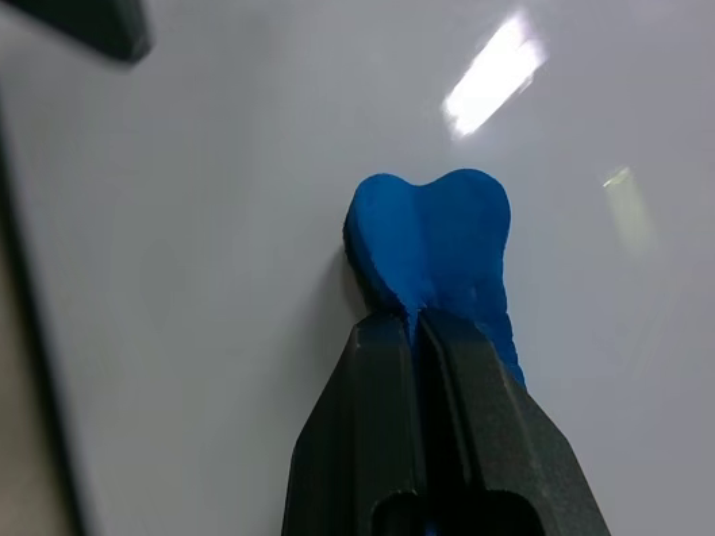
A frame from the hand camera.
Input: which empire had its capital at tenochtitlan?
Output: the aztec empire
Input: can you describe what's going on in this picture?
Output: a dark gripper is at the bottom of the frame, with a soft-looking blue piece at its tips. they're over a shiny, pale surface that reflects a bright light near the top. a bit of another dark object shows in the top left corner.
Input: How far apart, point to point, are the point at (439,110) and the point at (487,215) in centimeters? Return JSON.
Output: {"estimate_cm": 4.6}
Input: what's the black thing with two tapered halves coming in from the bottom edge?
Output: it looks like the jaws of the gripper the camera is mounted on.
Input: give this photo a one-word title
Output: pinch
